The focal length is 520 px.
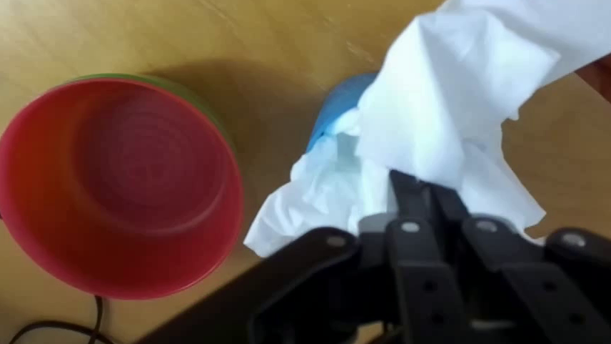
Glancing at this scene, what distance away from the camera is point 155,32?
278mm

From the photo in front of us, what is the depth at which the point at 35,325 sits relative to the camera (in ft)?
1.15

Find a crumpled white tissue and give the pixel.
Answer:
[453,83]

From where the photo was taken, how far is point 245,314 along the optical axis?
0.318 feet

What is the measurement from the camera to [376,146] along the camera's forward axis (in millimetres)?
163

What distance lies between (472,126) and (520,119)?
159 millimetres

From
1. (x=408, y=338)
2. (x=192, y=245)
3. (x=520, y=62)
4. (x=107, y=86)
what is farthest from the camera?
(x=192, y=245)

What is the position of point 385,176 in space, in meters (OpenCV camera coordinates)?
(0.025, 0.001, 0.165)

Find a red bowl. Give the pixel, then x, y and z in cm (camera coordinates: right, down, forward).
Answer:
[146,176], at (-9.0, 0.2, 30.1)

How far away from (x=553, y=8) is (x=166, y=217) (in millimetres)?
234

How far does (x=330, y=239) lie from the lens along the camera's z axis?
119mm

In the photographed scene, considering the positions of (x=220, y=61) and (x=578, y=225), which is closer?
(x=220, y=61)

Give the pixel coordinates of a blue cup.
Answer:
(341,101)

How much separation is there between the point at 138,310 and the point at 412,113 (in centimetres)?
26.3

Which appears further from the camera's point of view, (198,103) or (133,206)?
(133,206)

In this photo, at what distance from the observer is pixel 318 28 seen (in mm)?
277

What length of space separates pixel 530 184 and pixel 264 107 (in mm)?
167

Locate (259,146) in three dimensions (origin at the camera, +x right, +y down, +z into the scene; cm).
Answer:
(-2.7, -1.5, 30.4)

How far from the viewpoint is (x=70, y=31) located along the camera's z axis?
27.8 cm

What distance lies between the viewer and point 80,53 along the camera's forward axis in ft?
0.93
